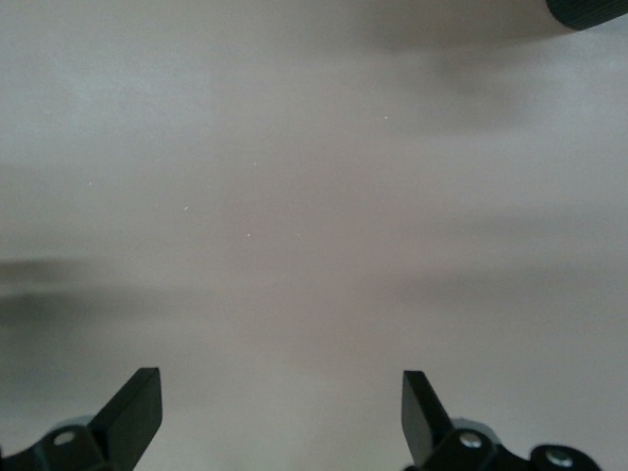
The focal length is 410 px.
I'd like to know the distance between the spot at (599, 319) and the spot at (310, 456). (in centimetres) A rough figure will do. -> 47 centimetres
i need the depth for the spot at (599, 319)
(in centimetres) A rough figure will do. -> 57 centimetres
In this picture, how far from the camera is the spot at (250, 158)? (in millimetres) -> 531 millimetres
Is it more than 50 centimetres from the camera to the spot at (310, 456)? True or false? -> true
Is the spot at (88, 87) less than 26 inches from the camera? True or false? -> true
